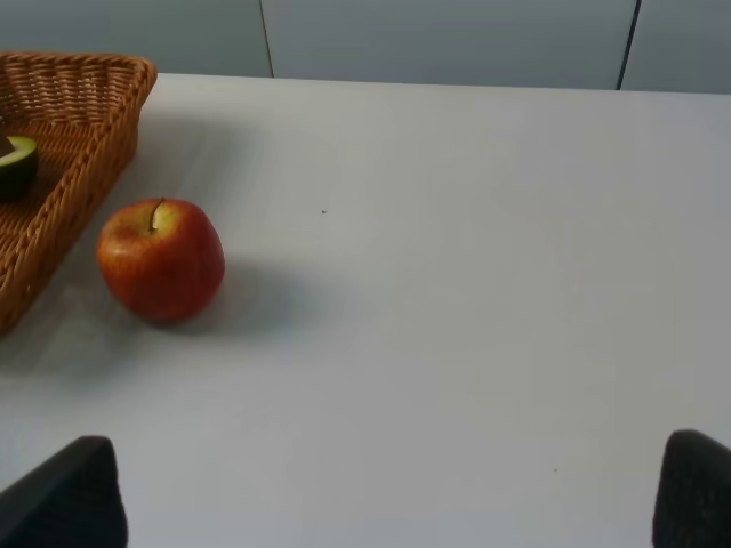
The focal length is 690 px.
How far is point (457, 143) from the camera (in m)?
0.602
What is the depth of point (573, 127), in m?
0.608
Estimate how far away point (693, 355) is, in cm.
44.0
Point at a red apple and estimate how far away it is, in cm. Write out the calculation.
Pixel: (161, 258)
Opposite edges: (134, 203), (190, 317)
Size in the image = sqrt((190 - 134)^2 + (317 - 203)^2) = 127 px
True size: about 8.4 cm
Depth = focal length * true size / size in the image = 690 * 8.4 / 127 = 45.6 cm
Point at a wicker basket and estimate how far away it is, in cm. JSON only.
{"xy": [80, 127], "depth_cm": 61.5}
